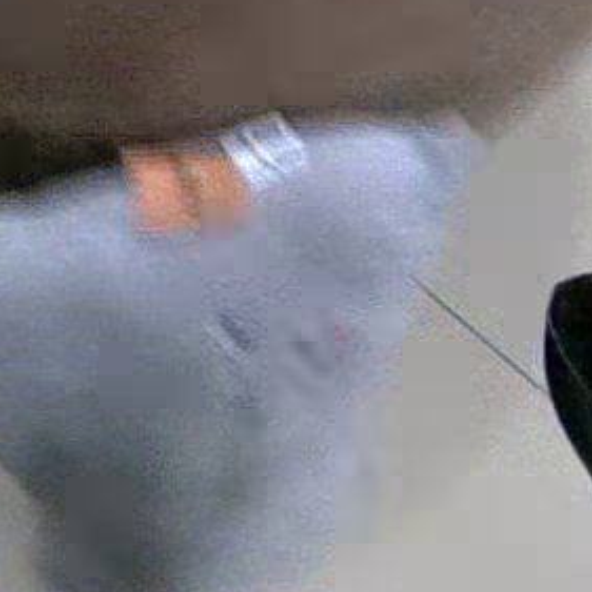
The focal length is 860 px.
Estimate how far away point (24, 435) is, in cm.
40.3
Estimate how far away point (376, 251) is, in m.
0.387
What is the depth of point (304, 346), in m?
0.395
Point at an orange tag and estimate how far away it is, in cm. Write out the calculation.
Pixel: (188, 188)
Endpoints: (136, 192), (240, 176)
Size in pixels = √((240 - 136)² + (192 - 176)²) = 105 px
True size ≈ 4.7 cm
Depth = focal length × true size / size in pixels = 860 × 4.7 / 105 = 38.5 cm
